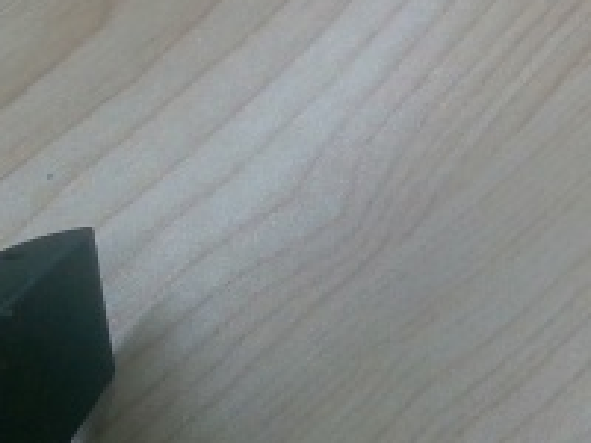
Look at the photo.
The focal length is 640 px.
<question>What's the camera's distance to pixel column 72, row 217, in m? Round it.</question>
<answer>0.12 meters.</answer>
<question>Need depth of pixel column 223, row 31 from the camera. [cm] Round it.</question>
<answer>Estimated at 14 centimeters.</answer>
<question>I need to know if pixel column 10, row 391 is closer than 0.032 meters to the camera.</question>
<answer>No</answer>
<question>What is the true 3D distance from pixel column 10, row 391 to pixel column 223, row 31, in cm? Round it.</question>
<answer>Straight line: 9 centimeters.</answer>
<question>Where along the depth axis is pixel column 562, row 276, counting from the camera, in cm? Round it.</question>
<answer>Close to 11 centimeters.</answer>
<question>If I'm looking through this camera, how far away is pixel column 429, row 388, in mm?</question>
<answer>105 millimeters or so.</answer>
